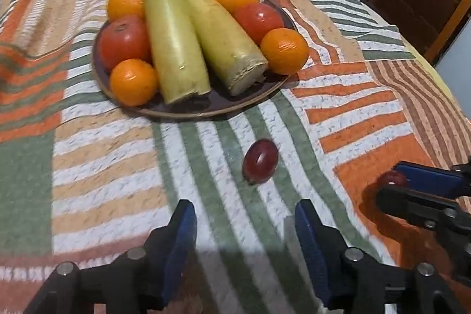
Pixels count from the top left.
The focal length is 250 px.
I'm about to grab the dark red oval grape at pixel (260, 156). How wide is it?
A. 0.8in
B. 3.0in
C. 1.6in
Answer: A
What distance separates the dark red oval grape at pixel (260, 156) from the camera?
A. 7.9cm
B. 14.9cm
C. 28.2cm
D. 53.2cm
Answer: B
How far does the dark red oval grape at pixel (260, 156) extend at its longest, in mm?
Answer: 30mm
